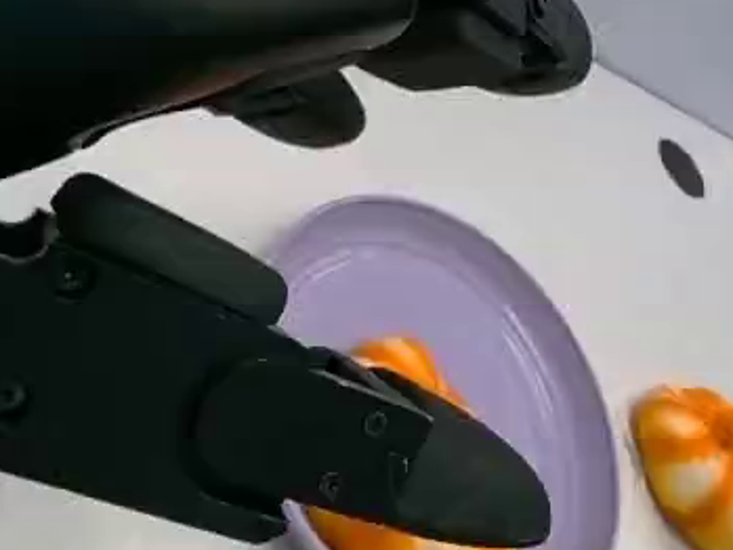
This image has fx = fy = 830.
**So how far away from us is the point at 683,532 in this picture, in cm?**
42.1 cm

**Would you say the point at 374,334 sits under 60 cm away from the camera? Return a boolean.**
True

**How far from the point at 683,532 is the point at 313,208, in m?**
0.256 m

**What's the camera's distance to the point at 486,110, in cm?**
50.5 cm

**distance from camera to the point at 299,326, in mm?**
341 mm

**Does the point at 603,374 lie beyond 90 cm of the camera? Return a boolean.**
False

